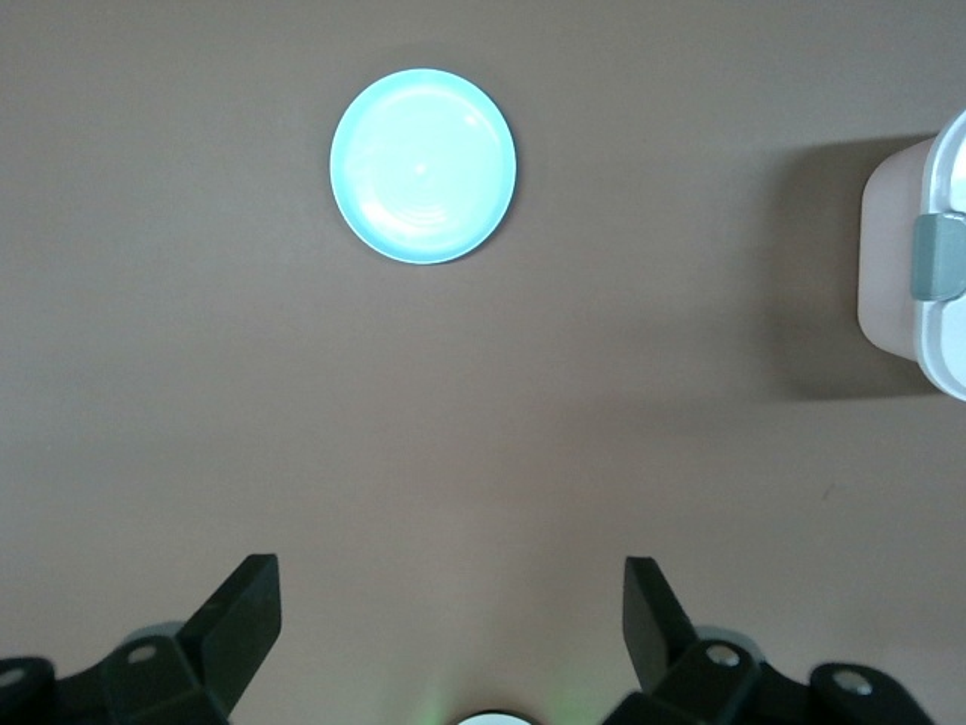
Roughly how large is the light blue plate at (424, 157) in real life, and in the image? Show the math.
Physical span ≈ 18.6 cm
Edges: (423, 70), (423, 263)
Apparent span = 263 − 70 = 193 px
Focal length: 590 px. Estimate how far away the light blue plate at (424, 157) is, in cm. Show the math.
Distance from the camera = focal length × physical span / apparent span = 590 × 18.6 / 193 = 56.9 cm
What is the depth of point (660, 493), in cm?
64.1
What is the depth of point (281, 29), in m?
0.577
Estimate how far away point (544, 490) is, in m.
0.647
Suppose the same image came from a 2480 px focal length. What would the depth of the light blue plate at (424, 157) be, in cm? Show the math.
Distance from the camera = focal length × physical span / apparent span = 2480 × 18.6 / 193 = 239.0 cm
